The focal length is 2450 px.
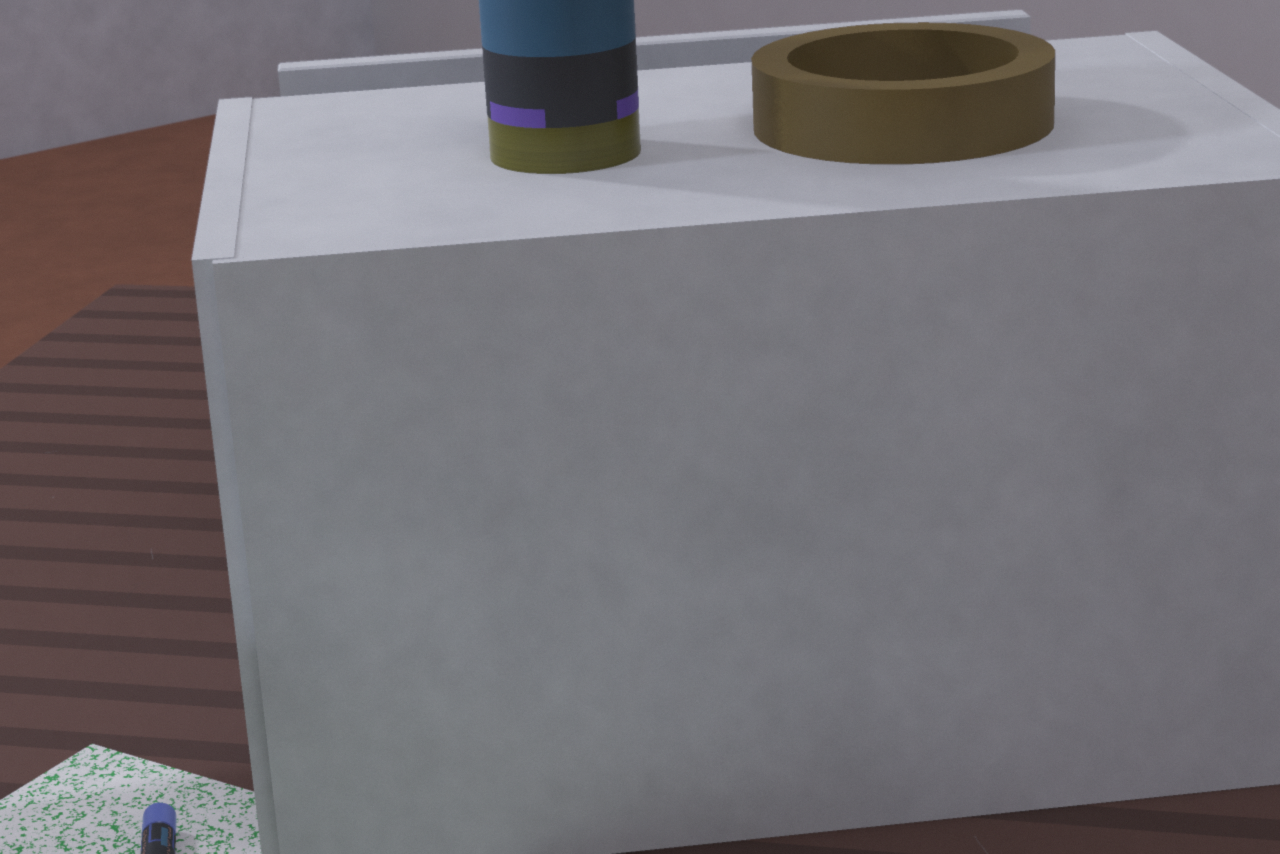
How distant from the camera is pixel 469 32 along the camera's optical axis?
4465 mm

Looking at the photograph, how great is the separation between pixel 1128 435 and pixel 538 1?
227 mm

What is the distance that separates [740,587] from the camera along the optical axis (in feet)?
2.499

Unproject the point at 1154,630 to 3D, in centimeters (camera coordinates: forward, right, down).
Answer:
(78.5, 16.5, 6.5)

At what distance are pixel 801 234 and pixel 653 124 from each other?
12.6cm

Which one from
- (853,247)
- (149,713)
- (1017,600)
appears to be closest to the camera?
(853,247)

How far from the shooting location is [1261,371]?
75.7 cm

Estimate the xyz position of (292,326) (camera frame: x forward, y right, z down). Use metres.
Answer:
(0.714, -0.101, -0.029)

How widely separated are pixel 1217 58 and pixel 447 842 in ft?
8.369

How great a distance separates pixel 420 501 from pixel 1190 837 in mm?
269

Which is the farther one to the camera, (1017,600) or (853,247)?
(1017,600)

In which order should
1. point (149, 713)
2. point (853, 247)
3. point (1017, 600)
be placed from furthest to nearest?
point (149, 713) → point (1017, 600) → point (853, 247)

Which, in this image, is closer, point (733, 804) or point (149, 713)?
point (733, 804)

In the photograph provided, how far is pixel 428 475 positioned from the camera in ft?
2.415

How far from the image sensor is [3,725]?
0.894 m

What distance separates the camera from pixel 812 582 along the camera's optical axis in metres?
0.764

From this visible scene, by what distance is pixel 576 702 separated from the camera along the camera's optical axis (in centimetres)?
76.9

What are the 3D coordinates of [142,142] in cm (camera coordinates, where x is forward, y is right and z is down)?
(438.1, -88.8, -50.8)

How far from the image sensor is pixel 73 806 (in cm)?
83.5

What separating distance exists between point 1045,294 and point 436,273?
0.183m

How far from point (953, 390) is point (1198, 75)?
0.188 meters

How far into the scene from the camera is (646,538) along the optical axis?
752 millimetres

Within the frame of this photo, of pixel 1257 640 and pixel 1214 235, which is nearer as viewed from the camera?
pixel 1214 235
